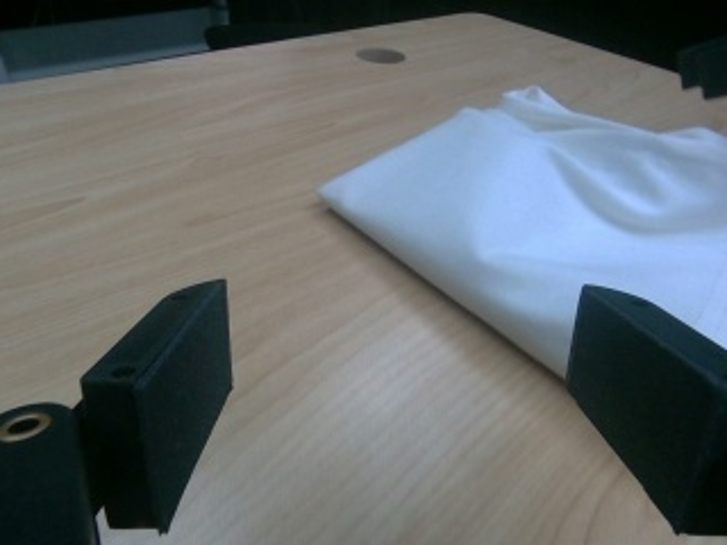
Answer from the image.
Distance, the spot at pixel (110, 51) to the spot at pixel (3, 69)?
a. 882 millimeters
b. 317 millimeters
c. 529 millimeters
b
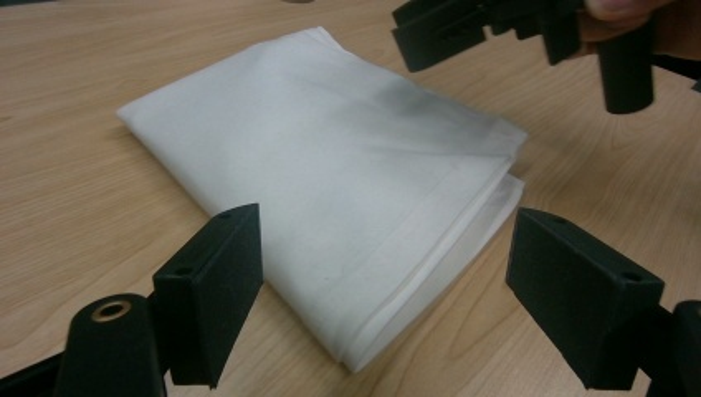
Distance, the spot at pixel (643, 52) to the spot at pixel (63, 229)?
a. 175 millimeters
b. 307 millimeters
b
